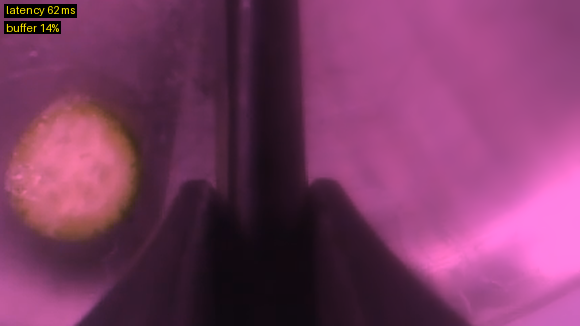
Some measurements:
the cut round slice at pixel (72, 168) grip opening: 1.0 in
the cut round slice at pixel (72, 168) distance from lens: 5.0 in
